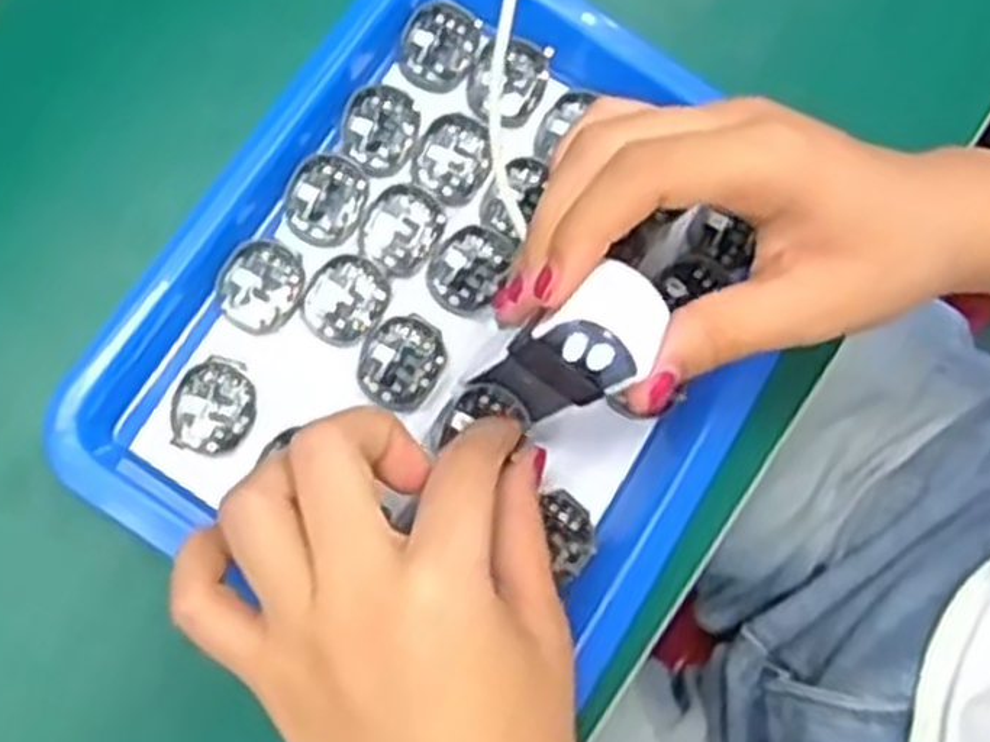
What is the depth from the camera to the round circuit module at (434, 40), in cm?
38.4
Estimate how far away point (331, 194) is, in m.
0.363
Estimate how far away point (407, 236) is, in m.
0.368
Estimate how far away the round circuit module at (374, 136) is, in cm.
37.5
